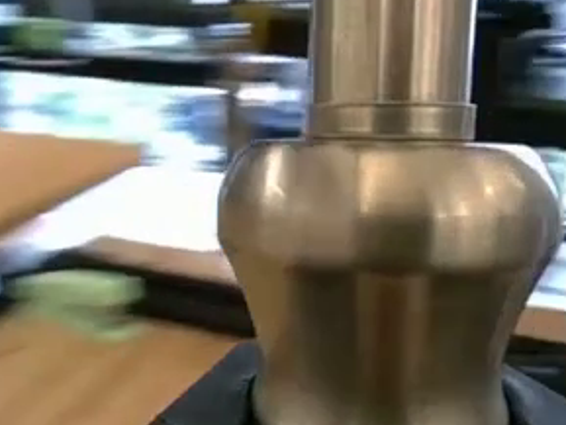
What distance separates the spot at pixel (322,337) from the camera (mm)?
69
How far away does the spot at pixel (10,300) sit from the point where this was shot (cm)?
65.1
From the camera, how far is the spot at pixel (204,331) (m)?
0.639
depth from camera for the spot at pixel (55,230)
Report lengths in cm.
79.9
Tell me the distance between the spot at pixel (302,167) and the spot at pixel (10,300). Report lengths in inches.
25.8
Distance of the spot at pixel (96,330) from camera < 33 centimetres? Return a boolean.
False
